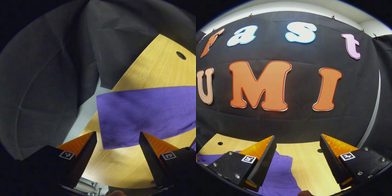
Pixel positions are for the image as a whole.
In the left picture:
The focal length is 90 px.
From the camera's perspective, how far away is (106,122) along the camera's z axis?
17.0 cm

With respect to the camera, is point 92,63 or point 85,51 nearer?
point 85,51

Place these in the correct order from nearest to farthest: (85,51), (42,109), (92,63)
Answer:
(42,109) < (85,51) < (92,63)

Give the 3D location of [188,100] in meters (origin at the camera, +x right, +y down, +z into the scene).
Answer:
(0.255, 0.007, 0.149)

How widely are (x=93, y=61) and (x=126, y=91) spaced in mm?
504

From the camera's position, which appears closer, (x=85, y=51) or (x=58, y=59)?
(x=58, y=59)

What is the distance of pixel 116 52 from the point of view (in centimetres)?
45.2

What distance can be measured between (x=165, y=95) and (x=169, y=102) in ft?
0.083

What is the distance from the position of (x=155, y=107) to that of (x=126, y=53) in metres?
0.426

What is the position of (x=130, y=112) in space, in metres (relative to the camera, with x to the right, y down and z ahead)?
(0.067, 0.035, 0.169)

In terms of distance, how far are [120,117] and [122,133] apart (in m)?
0.039

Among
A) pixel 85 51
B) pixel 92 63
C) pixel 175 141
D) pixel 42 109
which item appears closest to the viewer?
pixel 175 141

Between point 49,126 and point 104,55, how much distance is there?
566mm

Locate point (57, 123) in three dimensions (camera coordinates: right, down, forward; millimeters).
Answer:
(-247, 162, 454)

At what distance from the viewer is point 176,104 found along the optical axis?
0.155 meters

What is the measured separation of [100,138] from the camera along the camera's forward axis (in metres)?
0.167

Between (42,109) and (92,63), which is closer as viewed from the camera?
(42,109)

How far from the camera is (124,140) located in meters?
0.153

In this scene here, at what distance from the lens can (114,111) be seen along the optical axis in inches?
6.85

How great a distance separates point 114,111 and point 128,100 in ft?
0.136

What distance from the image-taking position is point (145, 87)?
0.183 m

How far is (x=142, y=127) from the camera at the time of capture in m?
0.156

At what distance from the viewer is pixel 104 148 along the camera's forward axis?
0.155 m
